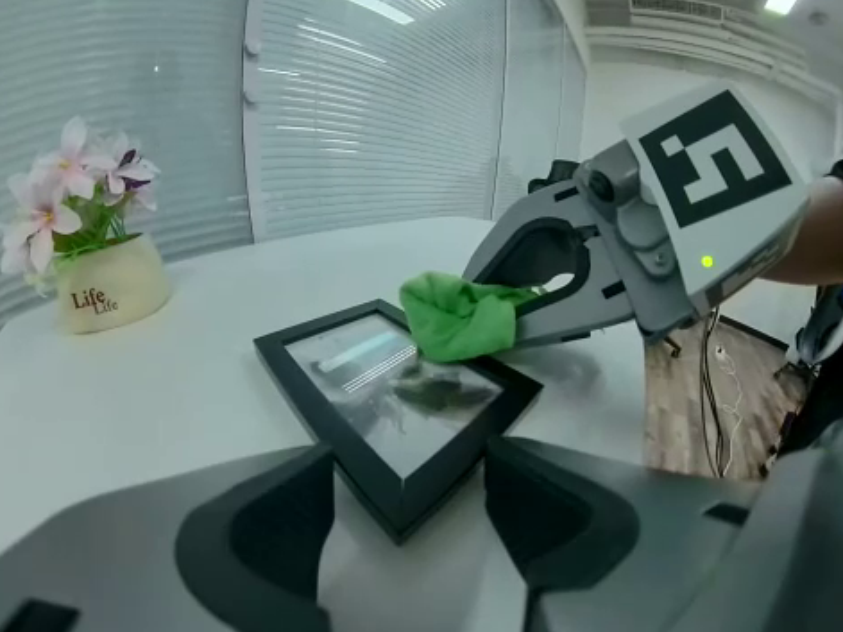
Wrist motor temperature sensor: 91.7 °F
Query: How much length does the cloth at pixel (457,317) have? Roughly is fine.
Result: 0.07 metres.
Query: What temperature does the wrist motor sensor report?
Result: The wrist motor sensor reports a temperature of 91.7 °F.
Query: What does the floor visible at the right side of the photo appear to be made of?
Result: Wood or wood-look planks
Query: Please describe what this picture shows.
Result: A gripper holds a green cloth against a black-framed picture on a white table, while a second gripper is positioned in the foreground and a pot of pink flowers stands to the left.
